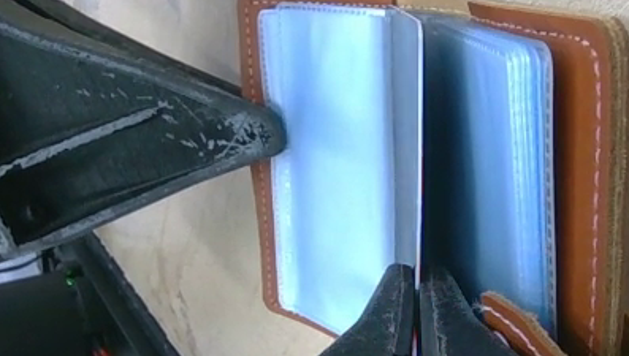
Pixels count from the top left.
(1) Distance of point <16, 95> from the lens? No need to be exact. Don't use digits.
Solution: Eight inches.
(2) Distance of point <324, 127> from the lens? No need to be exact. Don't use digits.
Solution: Seven inches.
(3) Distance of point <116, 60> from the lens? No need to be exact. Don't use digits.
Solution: Eight inches.
